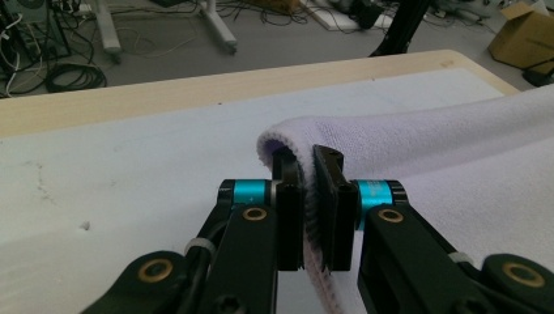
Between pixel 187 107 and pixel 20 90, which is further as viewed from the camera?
pixel 20 90

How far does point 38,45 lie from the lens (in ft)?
3.794

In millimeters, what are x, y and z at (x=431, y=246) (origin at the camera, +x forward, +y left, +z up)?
(61, -34, -19)

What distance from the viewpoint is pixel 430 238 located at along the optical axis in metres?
0.064

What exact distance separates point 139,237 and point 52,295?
0.047 m

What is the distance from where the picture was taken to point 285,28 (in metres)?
1.903

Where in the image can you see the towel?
(457, 151)

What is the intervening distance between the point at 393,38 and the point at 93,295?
1.305 meters

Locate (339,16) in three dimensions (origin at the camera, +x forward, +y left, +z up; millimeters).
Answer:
(2113, -462, 1052)

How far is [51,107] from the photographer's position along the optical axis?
0.784ft

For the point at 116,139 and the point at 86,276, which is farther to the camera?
the point at 116,139

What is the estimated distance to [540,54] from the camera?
2078 mm

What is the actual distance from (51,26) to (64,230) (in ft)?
4.725

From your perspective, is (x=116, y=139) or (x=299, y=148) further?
(x=116, y=139)

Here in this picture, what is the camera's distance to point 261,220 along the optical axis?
0.069 metres

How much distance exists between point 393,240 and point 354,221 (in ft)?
0.057

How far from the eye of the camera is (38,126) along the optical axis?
21.9cm

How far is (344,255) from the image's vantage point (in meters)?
0.082
